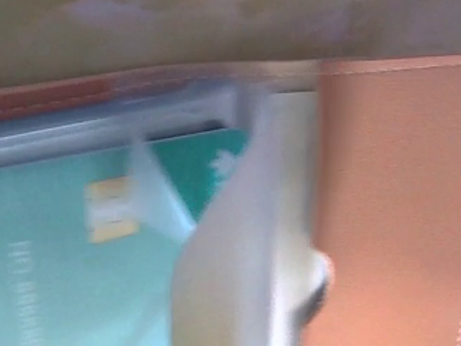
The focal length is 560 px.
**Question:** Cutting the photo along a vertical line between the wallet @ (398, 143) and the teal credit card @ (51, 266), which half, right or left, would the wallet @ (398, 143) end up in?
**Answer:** right

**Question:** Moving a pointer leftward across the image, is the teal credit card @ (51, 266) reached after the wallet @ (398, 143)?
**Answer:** yes

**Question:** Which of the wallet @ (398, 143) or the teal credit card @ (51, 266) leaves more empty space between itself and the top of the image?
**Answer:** the teal credit card

